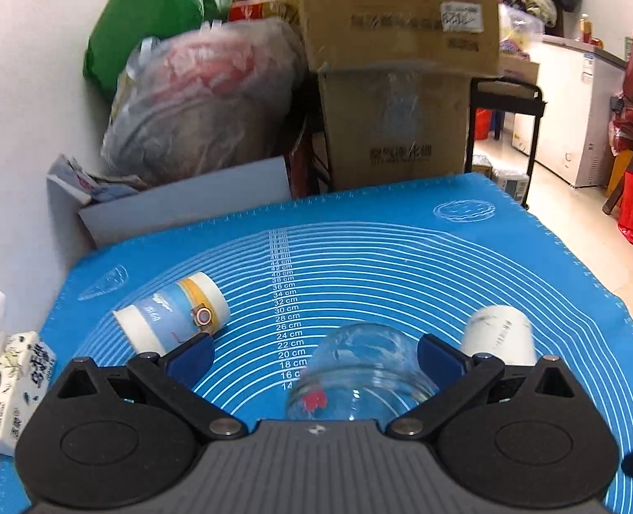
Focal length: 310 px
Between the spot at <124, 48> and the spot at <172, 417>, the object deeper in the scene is the spot at <124, 48>.
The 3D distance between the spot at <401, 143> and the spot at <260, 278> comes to 319 mm.
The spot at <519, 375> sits 78 mm from the camera.
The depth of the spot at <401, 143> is 463 mm.
